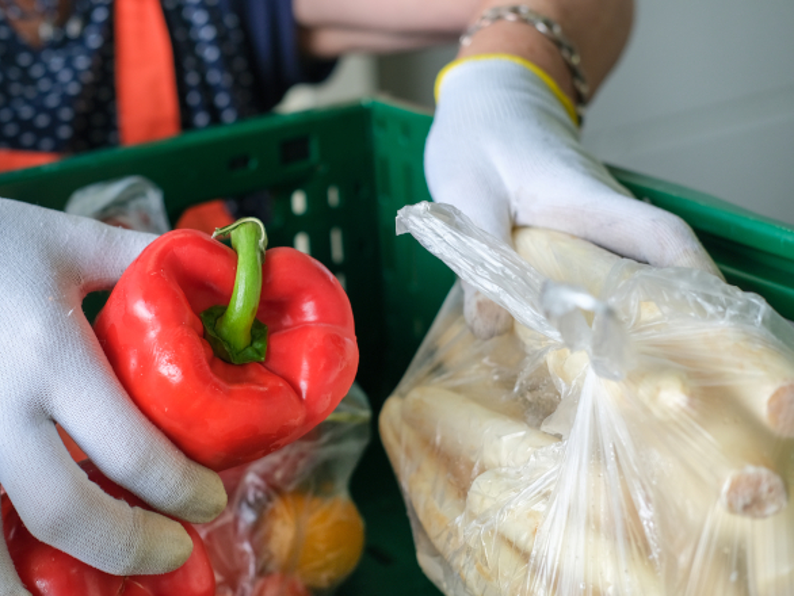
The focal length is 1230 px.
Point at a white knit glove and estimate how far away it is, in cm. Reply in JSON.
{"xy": [535, 174], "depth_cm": 47.6}
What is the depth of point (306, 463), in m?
0.516
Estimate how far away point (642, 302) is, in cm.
39.7
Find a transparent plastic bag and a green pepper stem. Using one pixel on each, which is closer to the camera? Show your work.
Transparent plastic bag: at (122, 205), depth ≈ 55.4 cm
Green pepper stem: at (244, 281), depth ≈ 40.7 cm
Comparison: 40.7 < 55.4
Answer: green pepper stem
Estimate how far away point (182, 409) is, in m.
0.398
